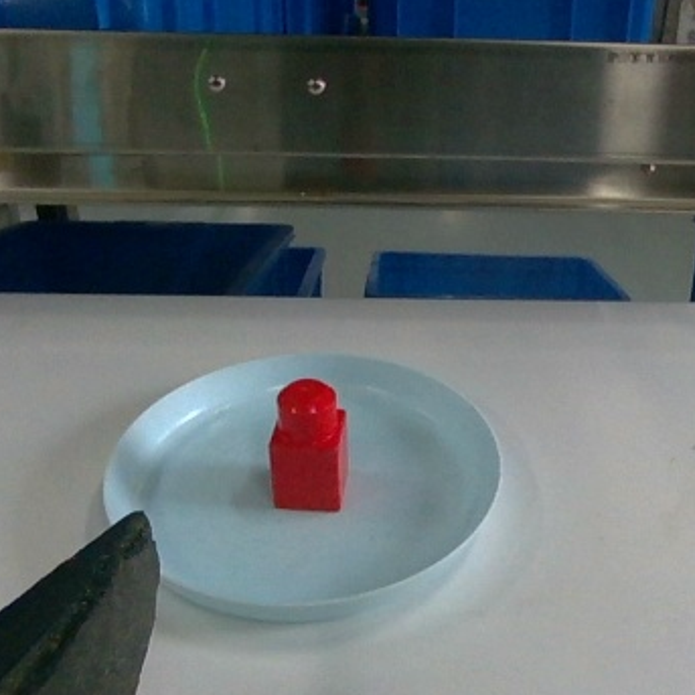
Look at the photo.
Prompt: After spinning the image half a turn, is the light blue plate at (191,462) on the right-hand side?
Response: Yes

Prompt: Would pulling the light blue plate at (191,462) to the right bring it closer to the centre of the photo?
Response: Yes

